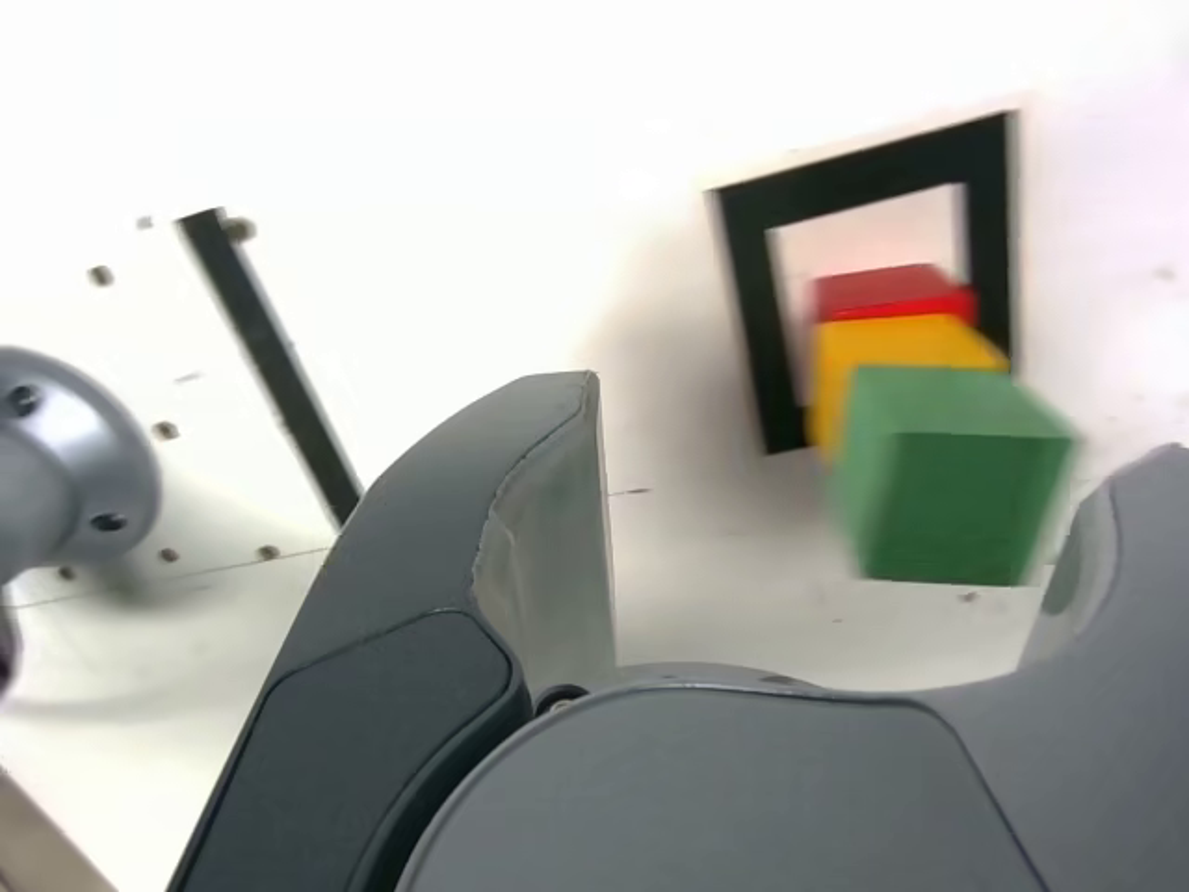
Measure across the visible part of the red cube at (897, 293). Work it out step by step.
Actual size ≈ 4.9 cm
Endpoints: (814, 292), (972, 294)
Size in pixels = sqrt((972 - 814)^2 + (294 - 292)^2) = 158 px
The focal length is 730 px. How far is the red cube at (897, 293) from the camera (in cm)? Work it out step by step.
Distance = focal length * actual size / size in pixels = 730 * 4.9 / 158 = 22.6 cm
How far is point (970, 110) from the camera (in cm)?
22.9
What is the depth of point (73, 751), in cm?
42.0
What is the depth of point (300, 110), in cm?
24.5
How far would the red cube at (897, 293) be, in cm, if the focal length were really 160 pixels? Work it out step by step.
Distance = focal length * actual size / size in pixels = 160 * 4.9 / 158 = 5.0 cm
